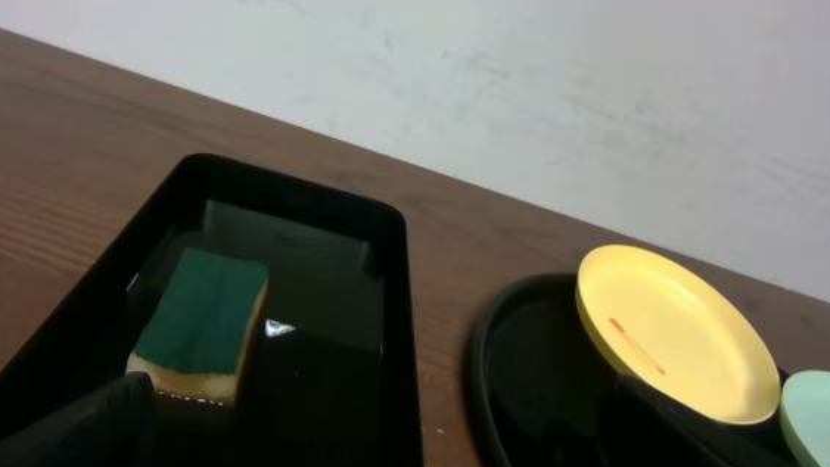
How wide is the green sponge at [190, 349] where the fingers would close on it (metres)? 0.054 metres
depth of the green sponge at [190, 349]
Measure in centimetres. 25.3 centimetres
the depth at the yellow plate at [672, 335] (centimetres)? 43.8 centimetres
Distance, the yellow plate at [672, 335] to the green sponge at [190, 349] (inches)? 16.4 inches
